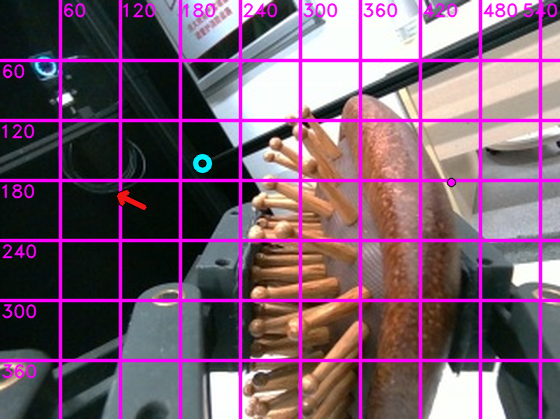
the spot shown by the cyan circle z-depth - 4.7 ft
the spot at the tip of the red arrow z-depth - 4.4 ft
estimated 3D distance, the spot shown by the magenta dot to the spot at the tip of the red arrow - 3.9 ft
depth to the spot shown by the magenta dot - 4.4 ft
